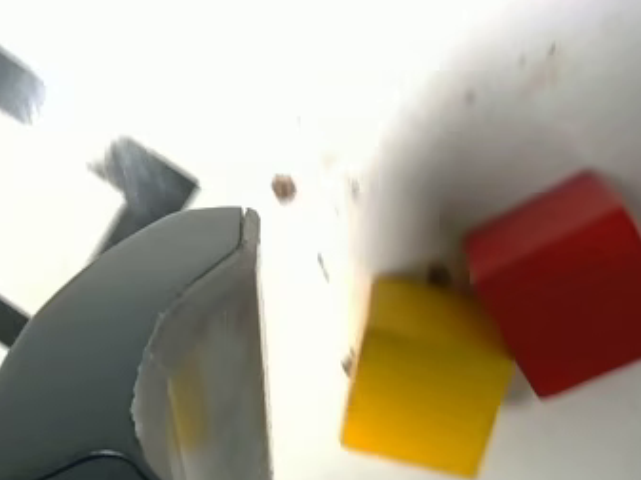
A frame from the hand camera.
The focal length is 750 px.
> Find the depth of the yellow cube seen at (x=432, y=370). Reply in plain English.
Roughly 204 mm from the viewpoint.
> What's the actual width across the yellow cube seen at (x=432, y=370)? Reply in plain English.
Maybe 41 mm.
> Give an estimate of the distance between the yellow cube seen at (x=432, y=370) and the red cube seen at (x=575, y=294). Reply in plain English.
~42 mm
> Depth to the red cube seen at (x=575, y=294), please. Reply in plain English.
About 185 mm.
